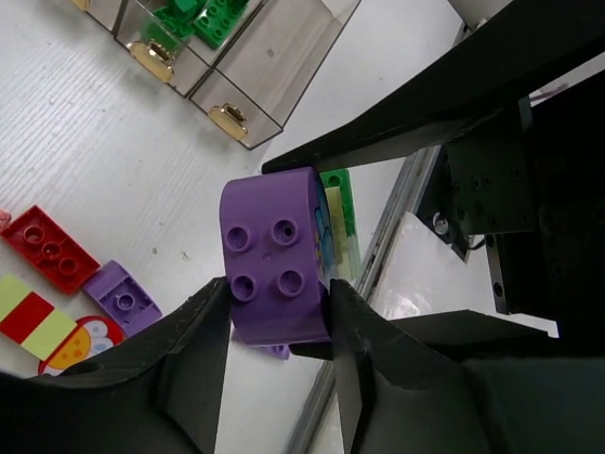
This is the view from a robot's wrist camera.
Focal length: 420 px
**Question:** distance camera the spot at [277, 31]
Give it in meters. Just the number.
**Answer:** 0.471

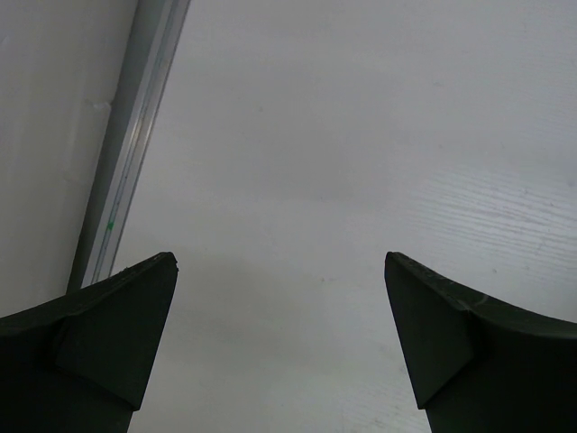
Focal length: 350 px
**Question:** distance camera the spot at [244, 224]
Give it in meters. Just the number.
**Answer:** 0.320

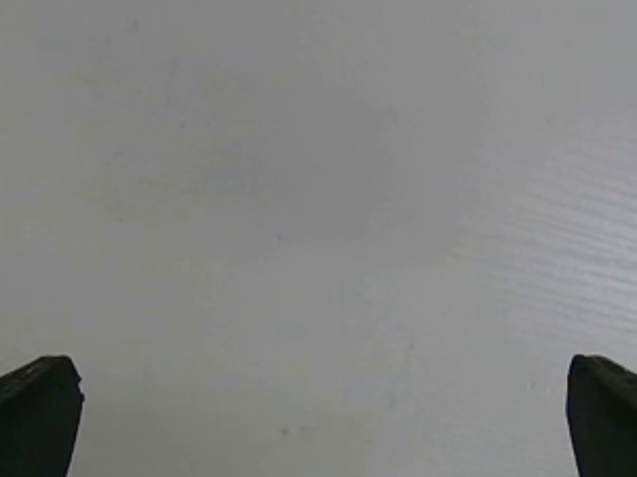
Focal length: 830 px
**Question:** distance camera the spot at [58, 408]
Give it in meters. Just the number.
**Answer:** 0.143

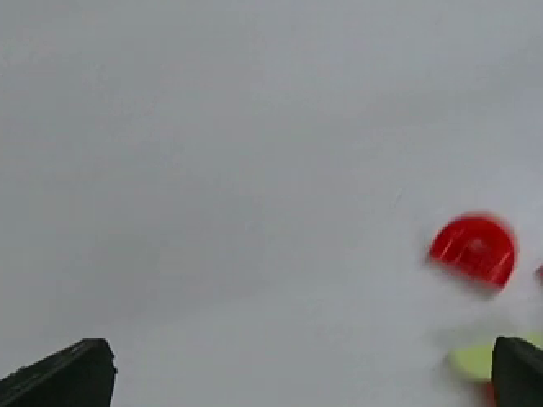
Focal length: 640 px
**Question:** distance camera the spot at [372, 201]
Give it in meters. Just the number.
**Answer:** 0.408

